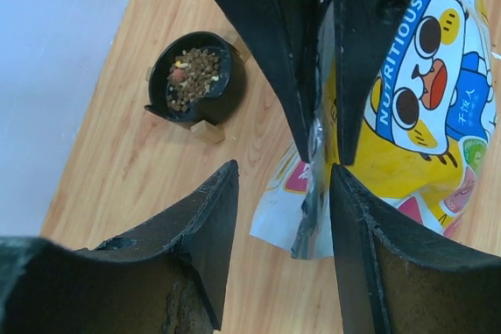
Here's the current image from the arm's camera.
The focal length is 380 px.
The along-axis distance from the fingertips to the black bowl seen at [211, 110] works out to 23.0 cm.
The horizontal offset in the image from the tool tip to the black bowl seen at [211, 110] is 9.3 cm left.
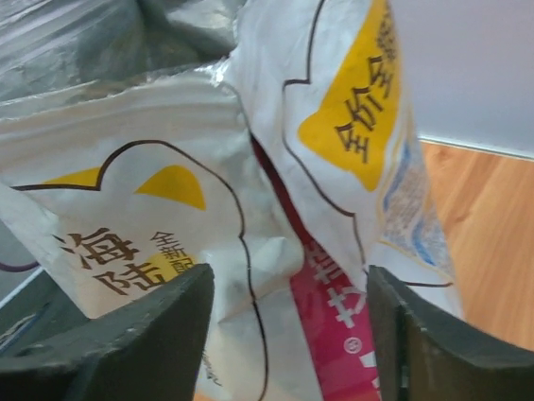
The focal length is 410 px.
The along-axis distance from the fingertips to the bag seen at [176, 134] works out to 1.4 cm.
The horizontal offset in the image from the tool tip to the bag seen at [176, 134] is 3.1 cm left.
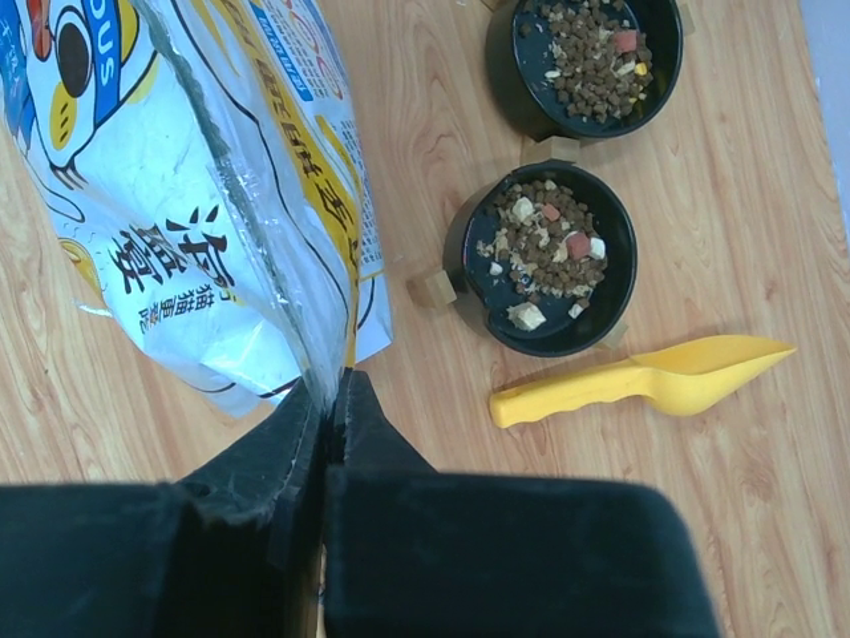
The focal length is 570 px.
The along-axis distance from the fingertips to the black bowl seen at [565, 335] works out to 16.1 cm.
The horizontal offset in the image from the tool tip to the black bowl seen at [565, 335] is 15.4 cm right.
